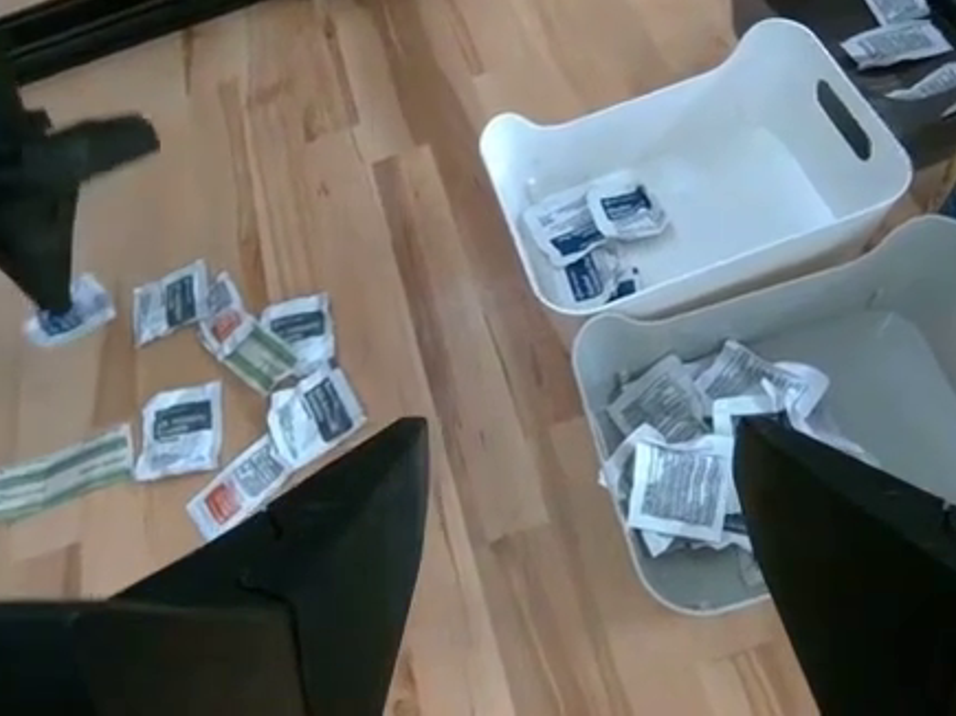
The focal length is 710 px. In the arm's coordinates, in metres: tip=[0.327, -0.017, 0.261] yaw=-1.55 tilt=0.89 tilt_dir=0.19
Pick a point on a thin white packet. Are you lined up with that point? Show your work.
Thin white packet: at (183, 416)
Going straight down, the gripper lands at: (663, 629)
Offset right in the picture ≈ -0.275 m
Offset up in the picture ≈ 0.124 m
Picture right, in the arm's axes = (cos(yaw), sin(yaw)) = (cos(-1.55), sin(-1.55)) = (0.021, -1.000)
Picture up, in the arm's axes = (-sin(yaw), cos(yaw)) = (1.000, 0.021)
Move = offset right · picture right + offset up · picture up = -0.275 · (0.021, -1.000) + 0.124 · (1.000, 0.021) = (0.118, 0.278) m
Target = tip + move = (0.327, -0.017) + (0.118, 0.278) = (0.445, 0.261) m
Distance to move = √(0.118² + 0.278²) = 0.302 m
Lined up (within 0.02 m)? 0.302 ≥ 0.02, so no
